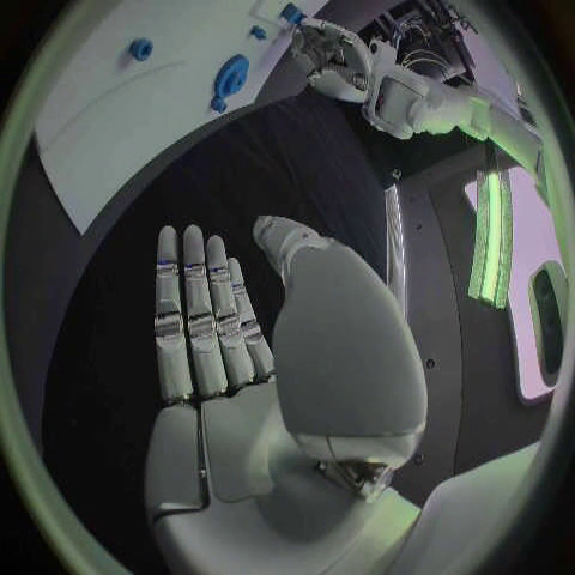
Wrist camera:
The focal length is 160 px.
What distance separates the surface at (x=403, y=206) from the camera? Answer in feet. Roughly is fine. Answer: About 6 ft.
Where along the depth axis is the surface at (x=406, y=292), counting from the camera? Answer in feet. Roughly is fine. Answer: About 5 ft.
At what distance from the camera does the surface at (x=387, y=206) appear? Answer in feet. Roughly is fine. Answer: About 7 ft.
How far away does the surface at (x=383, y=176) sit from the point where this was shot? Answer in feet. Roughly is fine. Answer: About 7 ft.
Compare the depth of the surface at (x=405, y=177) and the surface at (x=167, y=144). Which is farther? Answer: The surface at (x=405, y=177).
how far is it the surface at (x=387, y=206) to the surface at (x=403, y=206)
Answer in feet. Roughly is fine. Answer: About 1 ft.
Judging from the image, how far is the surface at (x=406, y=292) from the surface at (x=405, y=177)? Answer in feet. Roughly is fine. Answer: About 6 ft.
